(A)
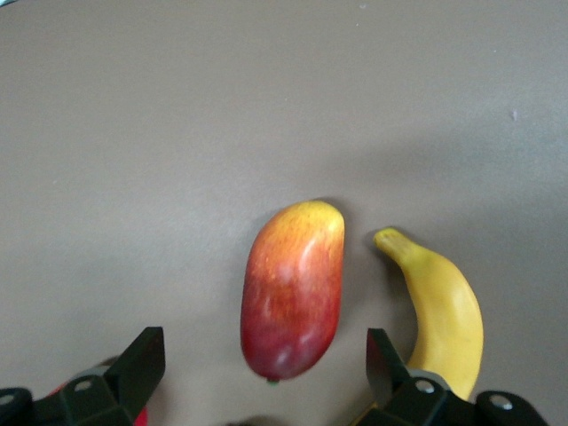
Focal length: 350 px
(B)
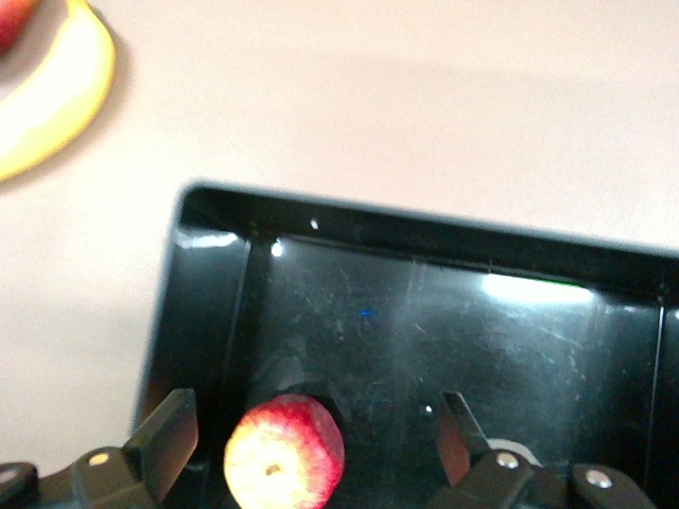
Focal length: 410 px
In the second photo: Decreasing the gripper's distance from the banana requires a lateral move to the left.
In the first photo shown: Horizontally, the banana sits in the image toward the right.
